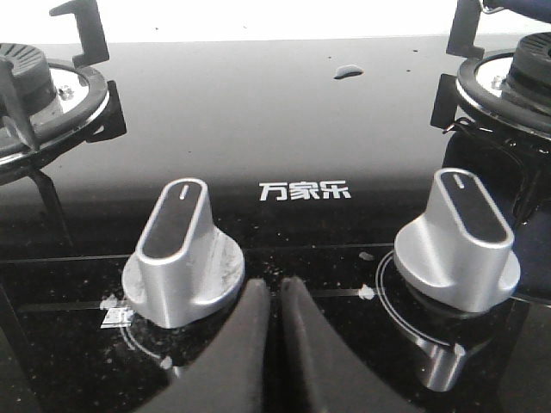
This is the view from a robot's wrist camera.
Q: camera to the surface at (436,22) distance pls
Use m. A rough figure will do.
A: Approximately 0.53 metres
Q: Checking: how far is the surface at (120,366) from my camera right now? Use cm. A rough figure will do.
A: Approximately 14 centimetres
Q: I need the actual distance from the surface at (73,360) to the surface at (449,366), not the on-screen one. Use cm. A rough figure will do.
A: Approximately 12 centimetres
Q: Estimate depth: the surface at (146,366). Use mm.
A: Approximately 141 millimetres
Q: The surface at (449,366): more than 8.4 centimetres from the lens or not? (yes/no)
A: Yes
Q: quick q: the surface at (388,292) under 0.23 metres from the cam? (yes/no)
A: Yes
